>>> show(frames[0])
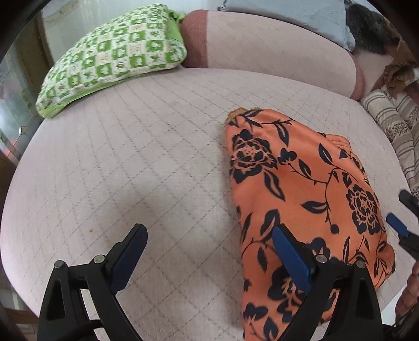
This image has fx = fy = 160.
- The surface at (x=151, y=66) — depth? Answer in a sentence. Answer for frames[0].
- I'd say 12.5 inches.
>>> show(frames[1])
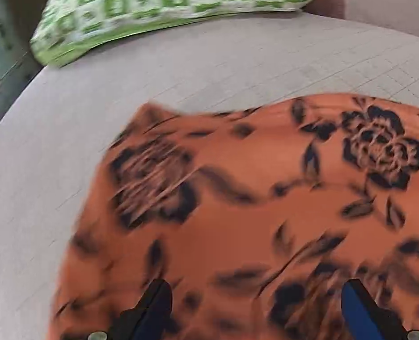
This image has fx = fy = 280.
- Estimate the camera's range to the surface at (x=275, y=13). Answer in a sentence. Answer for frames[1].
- I'd say 14.8 inches.
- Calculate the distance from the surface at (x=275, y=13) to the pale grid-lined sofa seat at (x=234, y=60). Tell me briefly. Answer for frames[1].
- Around 6.1 inches, point to point.
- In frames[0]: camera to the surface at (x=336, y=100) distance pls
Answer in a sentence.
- The camera is 13.4 inches from the surface at (x=336, y=100).
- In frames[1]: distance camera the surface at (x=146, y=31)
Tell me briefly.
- Approximately 16.1 inches.
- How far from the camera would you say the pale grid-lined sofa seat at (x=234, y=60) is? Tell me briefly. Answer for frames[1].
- Close to 12.1 inches.
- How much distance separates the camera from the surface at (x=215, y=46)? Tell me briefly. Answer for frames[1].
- About 13.1 inches from the camera.
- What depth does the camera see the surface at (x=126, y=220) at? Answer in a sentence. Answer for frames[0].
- That's 6.4 inches.
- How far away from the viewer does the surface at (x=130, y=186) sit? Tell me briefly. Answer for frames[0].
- Roughly 7.3 inches.
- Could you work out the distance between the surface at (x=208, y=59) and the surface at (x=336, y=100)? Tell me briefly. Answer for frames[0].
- 16.8 inches
